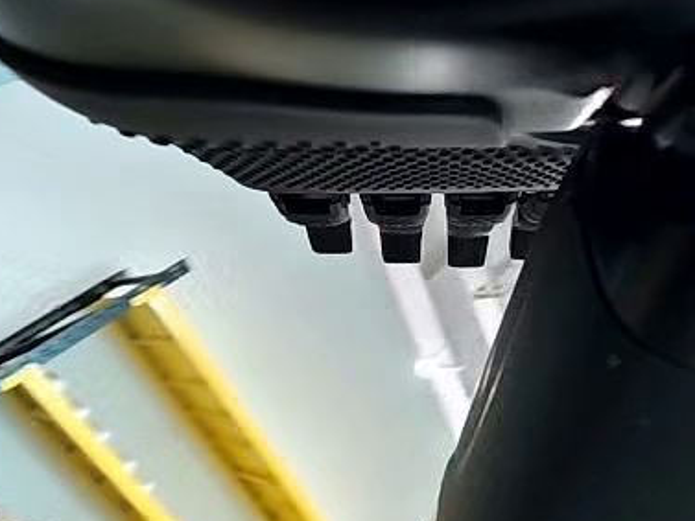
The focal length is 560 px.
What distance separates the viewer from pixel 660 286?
0.185 feet

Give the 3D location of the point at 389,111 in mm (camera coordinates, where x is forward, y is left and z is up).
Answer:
(64, -5, 17)

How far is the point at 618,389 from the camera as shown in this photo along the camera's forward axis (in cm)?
6.1

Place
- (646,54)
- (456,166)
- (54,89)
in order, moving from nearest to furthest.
1. (646,54)
2. (54,89)
3. (456,166)

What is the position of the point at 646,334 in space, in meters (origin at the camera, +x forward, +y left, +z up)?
(0.058, -0.033, -0.008)

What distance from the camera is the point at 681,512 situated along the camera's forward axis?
6.3 centimetres

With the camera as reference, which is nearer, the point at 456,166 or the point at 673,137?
the point at 673,137

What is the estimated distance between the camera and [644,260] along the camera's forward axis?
0.186 feet

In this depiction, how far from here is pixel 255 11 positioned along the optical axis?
60 mm

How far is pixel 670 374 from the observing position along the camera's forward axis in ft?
0.191

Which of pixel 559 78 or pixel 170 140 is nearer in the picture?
pixel 559 78

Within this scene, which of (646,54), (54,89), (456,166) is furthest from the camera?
(456,166)

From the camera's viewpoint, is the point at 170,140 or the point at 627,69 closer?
the point at 627,69

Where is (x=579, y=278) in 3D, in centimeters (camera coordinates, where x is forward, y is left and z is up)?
(6.2, -2.7, -0.2)

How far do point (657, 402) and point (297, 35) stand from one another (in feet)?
0.185

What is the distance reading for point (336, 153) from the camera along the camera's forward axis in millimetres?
87

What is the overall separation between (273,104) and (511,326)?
42mm

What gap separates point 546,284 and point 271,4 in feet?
0.140

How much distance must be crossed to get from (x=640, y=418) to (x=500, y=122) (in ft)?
0.126

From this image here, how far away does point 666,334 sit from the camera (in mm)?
57

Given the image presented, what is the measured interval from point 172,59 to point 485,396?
0.192 feet

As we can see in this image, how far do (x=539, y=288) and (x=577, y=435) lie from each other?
19 millimetres

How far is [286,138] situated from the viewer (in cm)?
7.5
